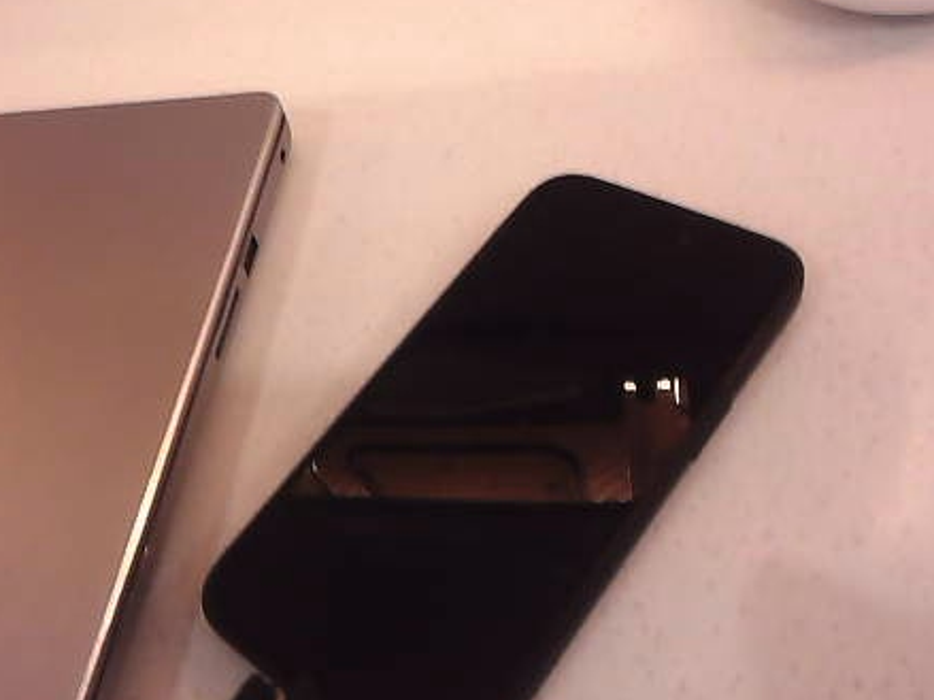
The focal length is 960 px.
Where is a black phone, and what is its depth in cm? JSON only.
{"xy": [415, 575], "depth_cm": 22.4}
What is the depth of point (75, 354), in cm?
27.8
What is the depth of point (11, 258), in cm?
31.0
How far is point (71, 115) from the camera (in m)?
0.351
